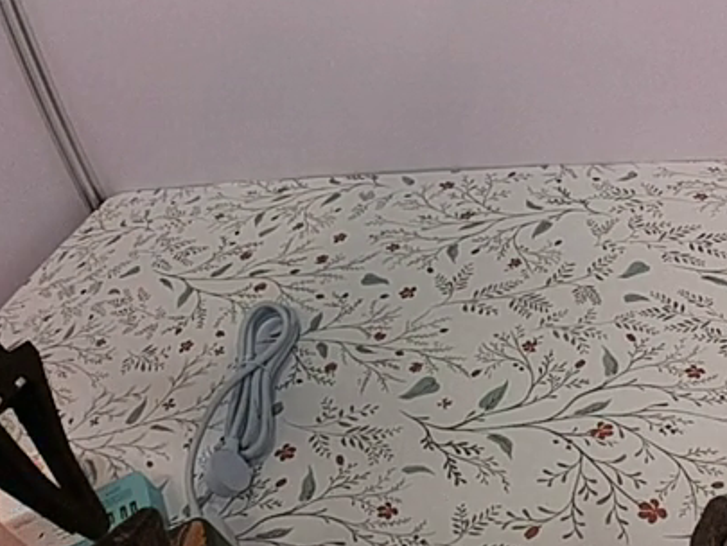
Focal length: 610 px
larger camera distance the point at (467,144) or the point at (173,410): point at (467,144)
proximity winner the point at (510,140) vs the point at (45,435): point at (45,435)
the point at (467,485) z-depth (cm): 40.8
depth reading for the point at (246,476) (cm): 45.5
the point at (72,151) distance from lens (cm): 95.4
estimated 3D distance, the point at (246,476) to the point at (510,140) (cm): 48.1
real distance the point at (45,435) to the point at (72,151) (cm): 87.6
